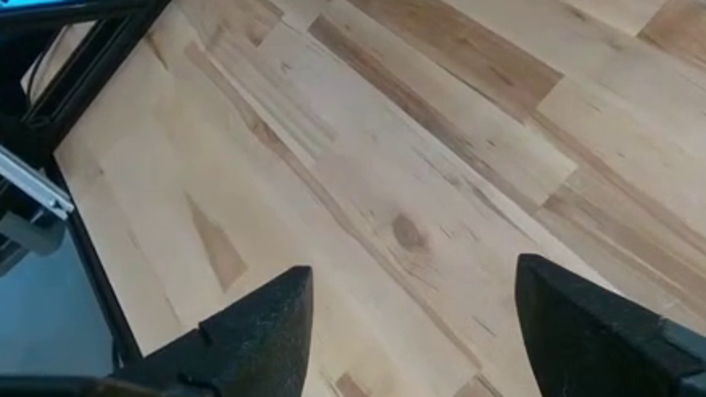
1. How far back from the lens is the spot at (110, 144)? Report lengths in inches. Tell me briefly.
The depth of the spot at (110, 144) is 23.7 inches.
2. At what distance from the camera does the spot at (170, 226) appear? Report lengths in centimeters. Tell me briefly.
The camera sees the spot at (170, 226) at a depth of 51.1 centimeters.
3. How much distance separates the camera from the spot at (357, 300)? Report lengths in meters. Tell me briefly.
Measured from the camera, the spot at (357, 300) is 0.384 meters away.
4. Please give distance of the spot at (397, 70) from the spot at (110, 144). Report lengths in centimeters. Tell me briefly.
The distance separating the spot at (397, 70) and the spot at (110, 144) is roughly 36.4 centimeters.
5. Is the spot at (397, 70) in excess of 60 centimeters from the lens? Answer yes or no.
No.
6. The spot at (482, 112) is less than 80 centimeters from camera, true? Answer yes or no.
Yes.
